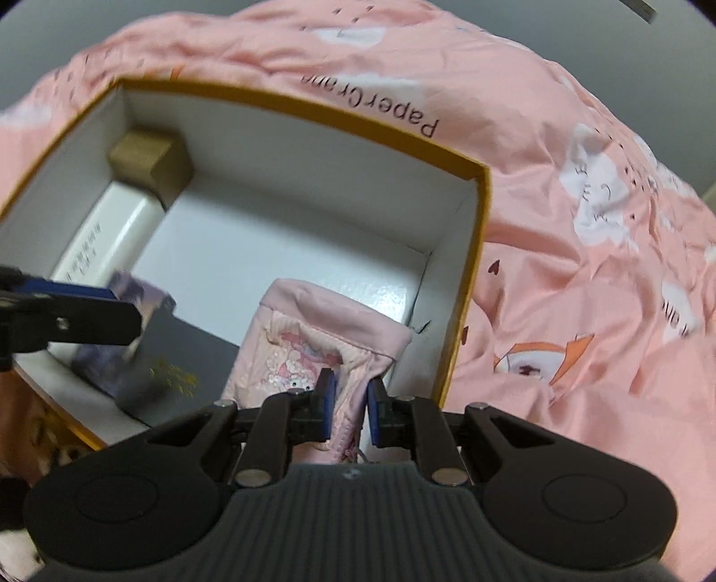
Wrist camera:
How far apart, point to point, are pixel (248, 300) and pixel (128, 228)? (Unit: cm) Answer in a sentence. The vector from pixel (248, 300) to pixel (128, 228) has a length of 12.4 centimetres.
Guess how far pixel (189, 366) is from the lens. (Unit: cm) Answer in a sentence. The camera is separated from pixel (189, 366) by 19.5 centimetres.
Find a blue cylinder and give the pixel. I can't spot any blue cylinder.
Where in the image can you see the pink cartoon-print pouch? (314, 331)
